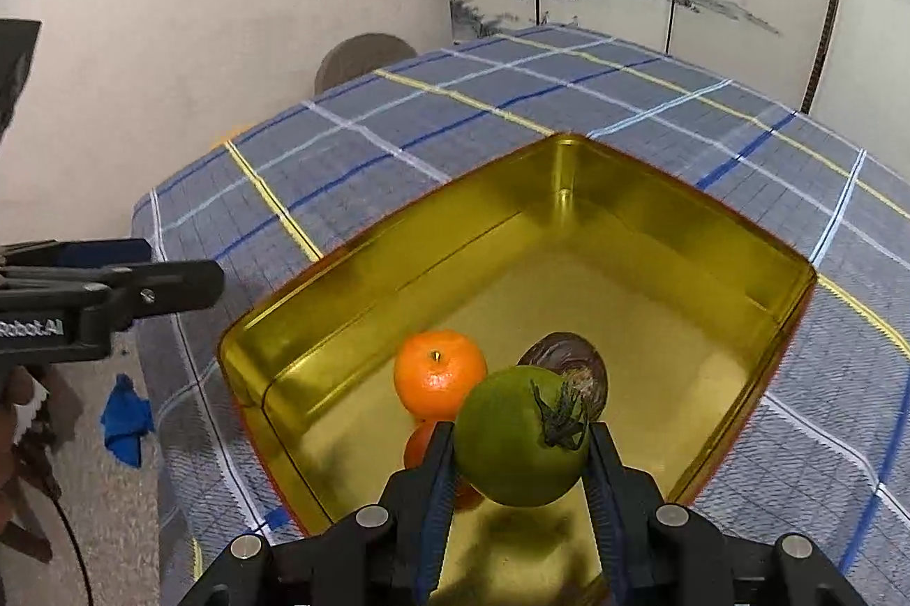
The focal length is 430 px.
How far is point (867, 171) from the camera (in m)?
0.345
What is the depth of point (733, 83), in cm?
46.8
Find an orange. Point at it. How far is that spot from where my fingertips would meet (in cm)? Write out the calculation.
Where the fingertips would meet: pixel (522, 443), depth ≈ 12.9 cm
Orange: pixel (438, 366), depth ≈ 16.7 cm
Ahead = object depth - fingertip depth = 16.7 - 12.9 = 3.8 cm
Right of the fingertips ≈ -3.3 cm
Down from the fingertips ≈ -2.0 cm
Straight-line distance = √(ahead² + right² + down²) = √(3.8² + (-3.3)² + (-2.0)²) = 5.4 cm
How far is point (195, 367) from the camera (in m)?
0.204
